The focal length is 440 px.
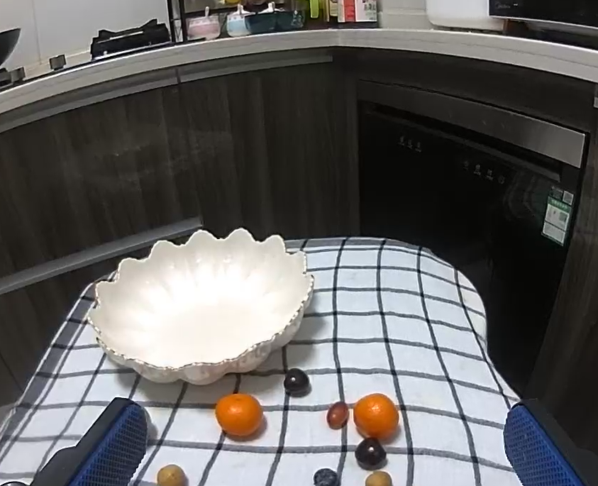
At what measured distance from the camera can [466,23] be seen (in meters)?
0.879

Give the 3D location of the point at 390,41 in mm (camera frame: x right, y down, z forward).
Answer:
(169, -387, 761)

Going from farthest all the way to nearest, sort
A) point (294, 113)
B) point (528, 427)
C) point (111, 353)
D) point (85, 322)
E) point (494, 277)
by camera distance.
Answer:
point (294, 113) → point (494, 277) → point (85, 322) → point (111, 353) → point (528, 427)

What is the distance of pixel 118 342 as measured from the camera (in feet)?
1.601

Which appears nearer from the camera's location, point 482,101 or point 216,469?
point 216,469

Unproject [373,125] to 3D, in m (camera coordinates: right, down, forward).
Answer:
(0.165, -0.266, 0.951)

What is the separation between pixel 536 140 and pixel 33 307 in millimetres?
1057

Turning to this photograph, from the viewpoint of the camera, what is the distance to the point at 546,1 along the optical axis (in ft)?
2.035

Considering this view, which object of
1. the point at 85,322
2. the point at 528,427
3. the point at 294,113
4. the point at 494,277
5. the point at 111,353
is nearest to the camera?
the point at 528,427

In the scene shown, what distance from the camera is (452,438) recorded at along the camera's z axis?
359mm

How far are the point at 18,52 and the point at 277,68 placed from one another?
2.863ft

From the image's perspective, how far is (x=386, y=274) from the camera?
2.041 feet

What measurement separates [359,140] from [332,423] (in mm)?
764

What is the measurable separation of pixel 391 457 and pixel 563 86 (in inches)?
20.28

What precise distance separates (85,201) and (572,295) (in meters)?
0.931

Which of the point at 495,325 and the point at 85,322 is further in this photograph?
the point at 495,325

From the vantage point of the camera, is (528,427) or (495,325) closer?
(528,427)

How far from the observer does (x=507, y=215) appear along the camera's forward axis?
0.661m

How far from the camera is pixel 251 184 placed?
39.72 inches

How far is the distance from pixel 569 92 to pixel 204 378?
1.897 feet

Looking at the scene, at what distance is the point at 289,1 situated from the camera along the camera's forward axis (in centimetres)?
110.9

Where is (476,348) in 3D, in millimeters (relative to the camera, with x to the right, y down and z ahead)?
(204, 120, 464)

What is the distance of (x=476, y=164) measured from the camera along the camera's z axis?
699 millimetres
